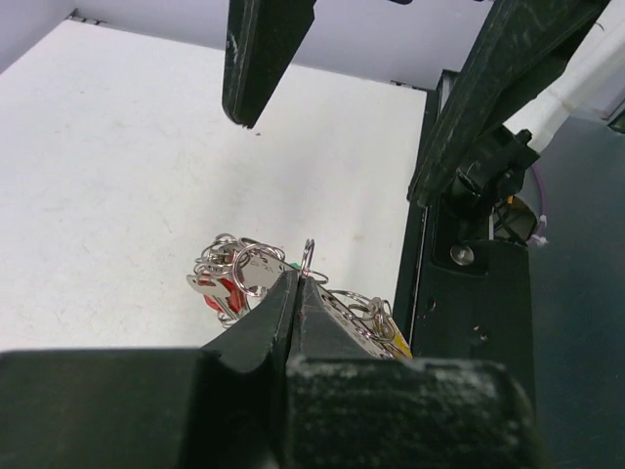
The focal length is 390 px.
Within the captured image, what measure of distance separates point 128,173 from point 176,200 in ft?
0.29

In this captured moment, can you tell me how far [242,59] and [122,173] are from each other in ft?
1.54

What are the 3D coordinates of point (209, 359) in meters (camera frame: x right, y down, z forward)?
(-0.010, 0.012, 0.039)

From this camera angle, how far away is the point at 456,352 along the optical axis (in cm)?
42.4

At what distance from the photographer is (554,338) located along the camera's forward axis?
1.437 ft

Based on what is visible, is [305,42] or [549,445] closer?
[549,445]

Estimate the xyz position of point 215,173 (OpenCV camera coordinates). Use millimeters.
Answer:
(-134, -92, 542)

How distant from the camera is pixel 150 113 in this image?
0.60 m

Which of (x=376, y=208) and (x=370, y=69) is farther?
(x=370, y=69)

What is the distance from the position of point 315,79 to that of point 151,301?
461 mm

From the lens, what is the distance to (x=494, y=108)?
0.371ft

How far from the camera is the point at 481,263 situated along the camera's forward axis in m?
0.48

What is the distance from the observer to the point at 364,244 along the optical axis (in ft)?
1.62

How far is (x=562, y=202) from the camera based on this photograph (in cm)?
54.8

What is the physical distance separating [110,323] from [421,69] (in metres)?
0.64

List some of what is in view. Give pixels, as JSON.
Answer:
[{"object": "keyring", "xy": [379, 307]}]

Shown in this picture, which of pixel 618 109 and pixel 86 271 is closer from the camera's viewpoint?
pixel 86 271

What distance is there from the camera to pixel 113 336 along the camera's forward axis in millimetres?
413
